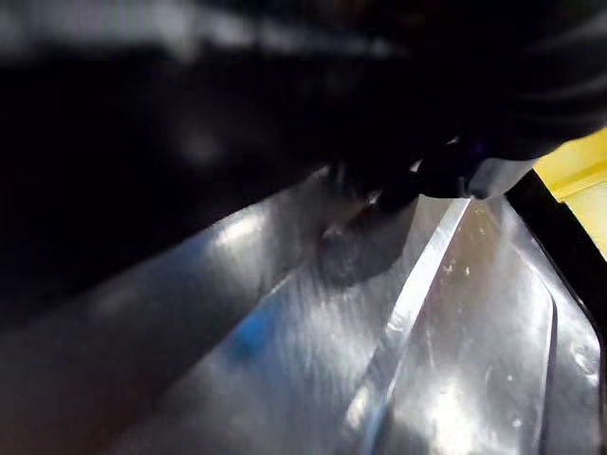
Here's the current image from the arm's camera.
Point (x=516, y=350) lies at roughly 11.5 cm from the camera.
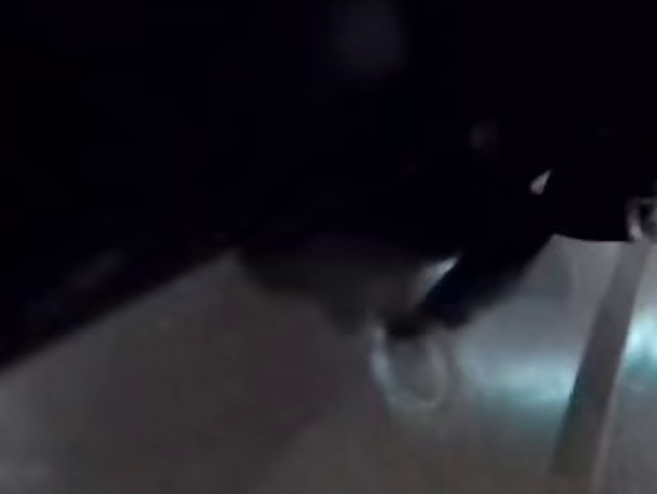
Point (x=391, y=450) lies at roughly 7.3 cm from the camera.
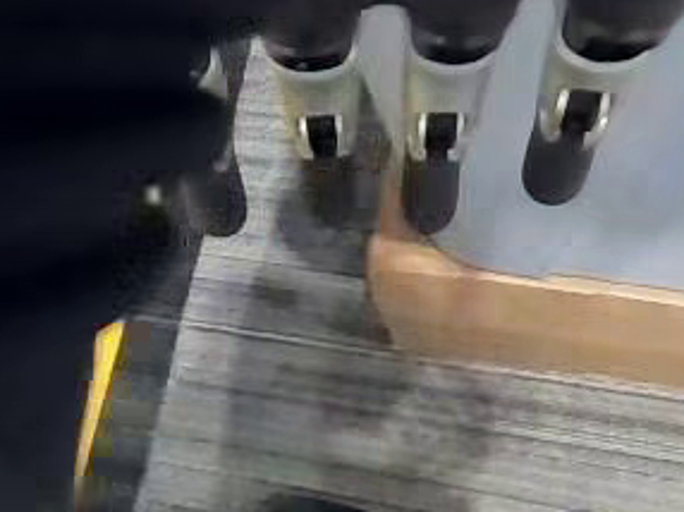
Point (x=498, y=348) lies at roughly 55.0 cm from the camera.
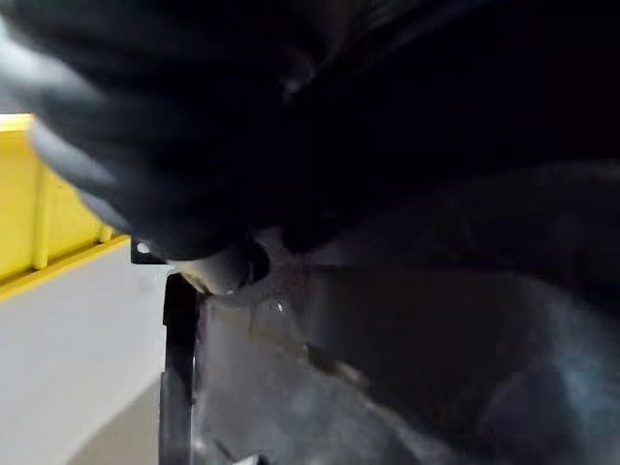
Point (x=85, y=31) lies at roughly 4.2 cm from the camera.
